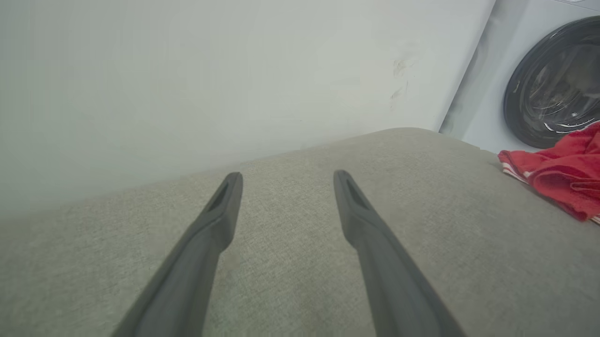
Measured from the camera, point x=186, y=202 is 0.208 m away.
The distance separating point x=149, y=224 and point x=63, y=267 is roughly 0.055 m.
In the comparison between point x=63, y=267 and point x=341, y=158, the closer to the camera is point x=63, y=267.
Point x=380, y=106 sits 0.678 m from the camera.
